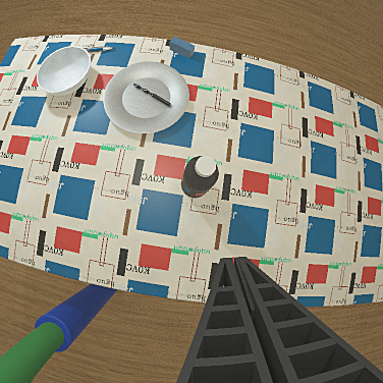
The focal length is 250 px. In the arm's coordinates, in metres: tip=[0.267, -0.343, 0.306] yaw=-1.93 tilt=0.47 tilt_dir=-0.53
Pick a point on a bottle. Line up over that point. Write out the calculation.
Bottle: pixel (199, 176)
Spot straight below the gripper: (181, 240)
Error right in the image ~ 0.021 m
Error up in the image ~ 0.101 m
Image right, in the arm's axes = (cos(yaw), sin(yaw)) = (cos(-1.93), sin(-1.93)) = (-0.352, -0.936)
Image up, in the arm's axes = (-sin(yaw), cos(yaw)) = (0.936, -0.352)
Move = error right * image right + error up * image up = 0.021 * (-0.352, -0.936) + 0.101 * (0.936, -0.352) = (0.087, -0.055) m
Goal = tip + move = (0.267, -0.343) + (0.087, -0.055) = (0.354, -0.398) m
Distance to move = sqrt(0.087**2 + (-0.055)**2) = 0.103 m
Lined up already (within 0.02 m)? 0.103 >= 0.02, so no
